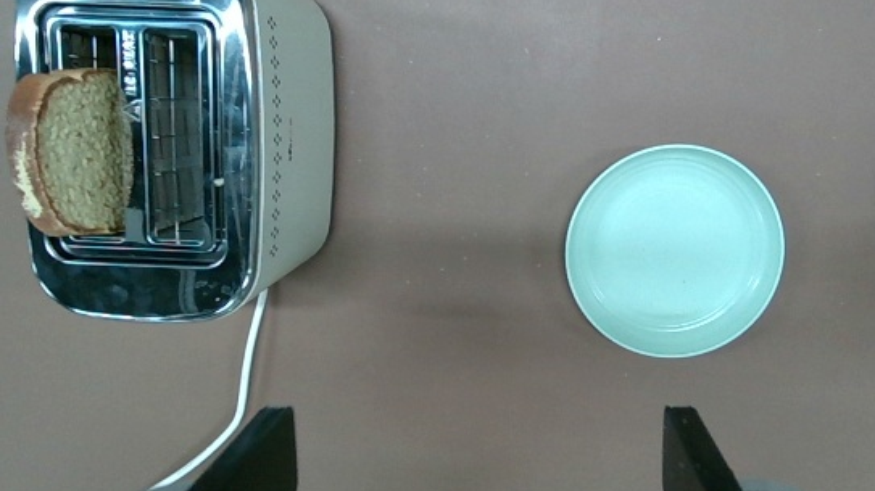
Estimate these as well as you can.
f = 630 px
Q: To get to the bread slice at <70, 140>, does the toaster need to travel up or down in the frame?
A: Down
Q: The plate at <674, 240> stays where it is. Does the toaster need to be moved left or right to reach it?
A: Right
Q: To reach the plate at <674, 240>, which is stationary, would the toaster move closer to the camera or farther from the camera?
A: Farther
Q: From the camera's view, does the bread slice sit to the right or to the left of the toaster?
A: Left
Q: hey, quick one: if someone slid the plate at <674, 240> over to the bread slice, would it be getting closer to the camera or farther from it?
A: Closer
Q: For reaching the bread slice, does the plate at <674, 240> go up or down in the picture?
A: Up
